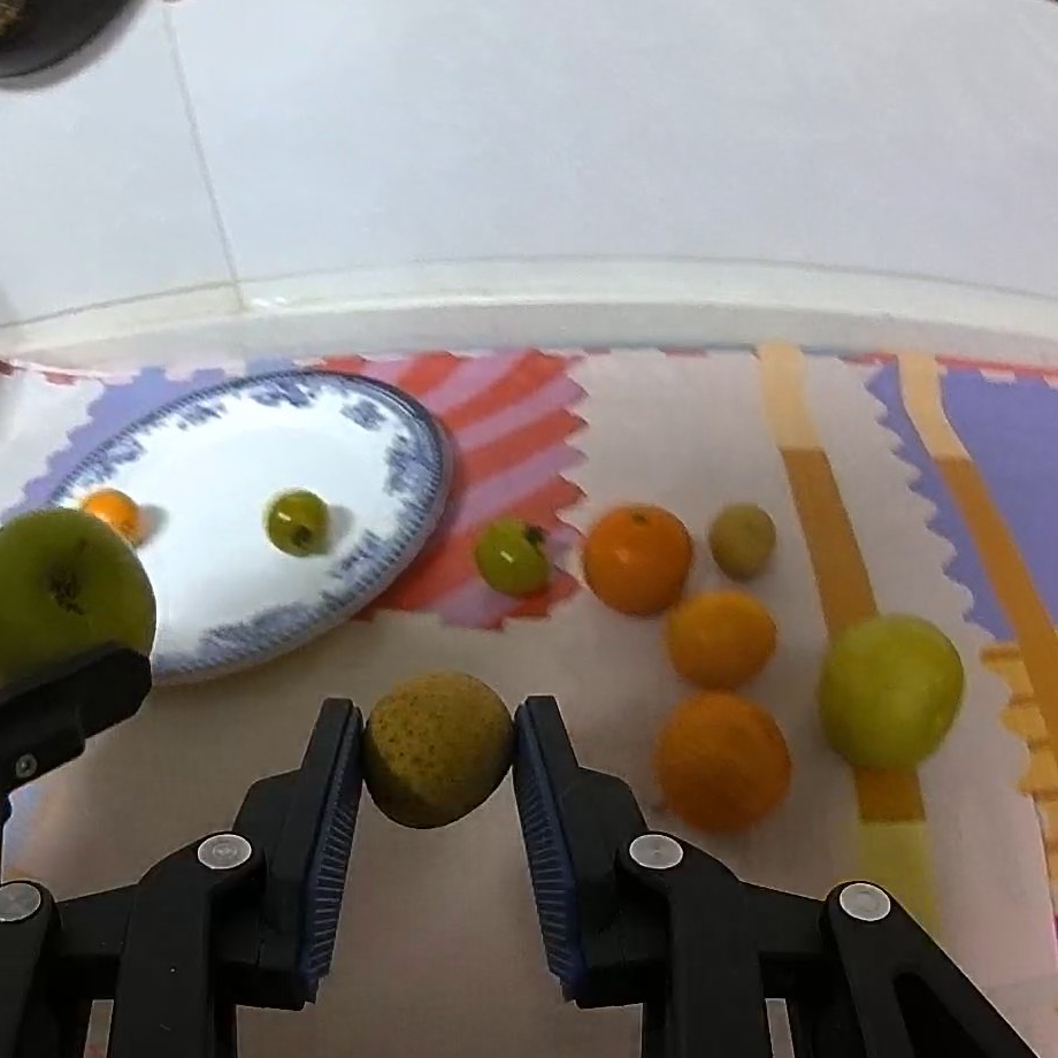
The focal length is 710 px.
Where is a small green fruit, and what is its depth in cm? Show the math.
Location: (513, 552)
Edge pixels: (512, 518), (512, 595)
Size in pixels = 595 - 518 = 77 px
Real size ~ 2.9 cm
Distance = focal length * real size / size in pixels = 710 * 2.9 / 77 = 26.7 cm
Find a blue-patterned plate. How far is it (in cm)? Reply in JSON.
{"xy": [206, 465], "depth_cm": 36.5}
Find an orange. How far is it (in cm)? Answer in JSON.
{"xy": [723, 760], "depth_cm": 17.2}
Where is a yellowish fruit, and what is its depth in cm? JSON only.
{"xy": [436, 740], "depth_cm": 10.6}
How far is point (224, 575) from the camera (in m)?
0.299
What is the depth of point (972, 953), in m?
0.134
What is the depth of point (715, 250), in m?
0.342
